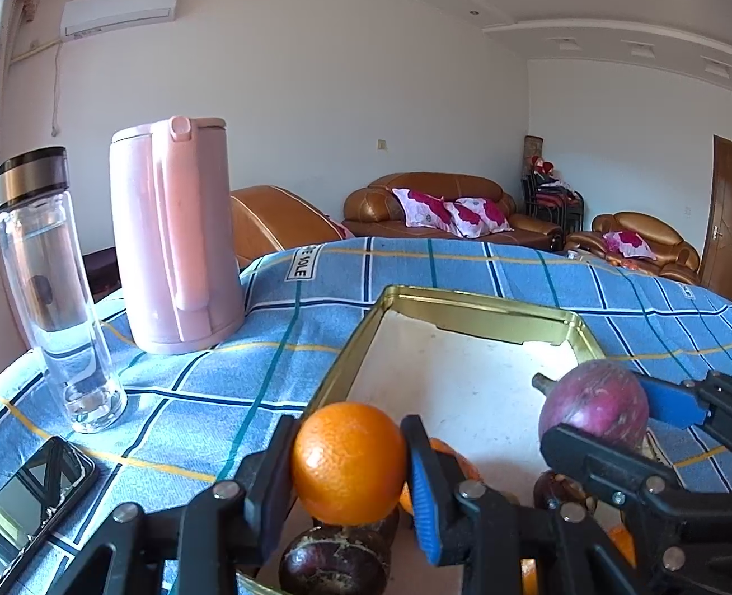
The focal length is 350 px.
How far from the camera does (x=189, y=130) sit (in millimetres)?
200

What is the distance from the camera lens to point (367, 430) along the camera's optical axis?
0.092 metres

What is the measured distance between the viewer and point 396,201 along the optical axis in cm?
251.2

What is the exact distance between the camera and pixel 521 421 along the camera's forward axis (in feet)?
0.707

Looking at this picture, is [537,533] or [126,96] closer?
[537,533]

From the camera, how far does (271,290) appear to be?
39.1 centimetres

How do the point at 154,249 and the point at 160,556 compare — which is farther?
the point at 154,249

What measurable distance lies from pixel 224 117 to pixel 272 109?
0.355 m

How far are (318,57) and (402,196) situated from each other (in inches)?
51.69

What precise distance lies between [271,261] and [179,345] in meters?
0.179

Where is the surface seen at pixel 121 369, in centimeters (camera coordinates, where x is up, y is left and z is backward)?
(-6.3, 23.8, -26.5)

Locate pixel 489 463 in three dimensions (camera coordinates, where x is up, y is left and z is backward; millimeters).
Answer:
(-99, -77, -182)

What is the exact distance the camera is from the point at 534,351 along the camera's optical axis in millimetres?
301

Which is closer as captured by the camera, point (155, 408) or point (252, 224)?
point (155, 408)

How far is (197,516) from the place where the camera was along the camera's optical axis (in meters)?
0.058

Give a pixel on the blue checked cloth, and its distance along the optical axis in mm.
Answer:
[225, 392], 245 mm

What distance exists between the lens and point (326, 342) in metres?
0.317

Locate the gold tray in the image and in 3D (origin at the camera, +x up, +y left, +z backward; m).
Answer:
(477,305), at (-0.006, -0.105, -0.314)

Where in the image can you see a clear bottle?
(48, 291)

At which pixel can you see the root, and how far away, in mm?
(591, 409), 97 mm

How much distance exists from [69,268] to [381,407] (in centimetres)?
24.8

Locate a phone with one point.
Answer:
[23,521]

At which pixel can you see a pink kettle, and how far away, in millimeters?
(174, 235), 222 millimeters
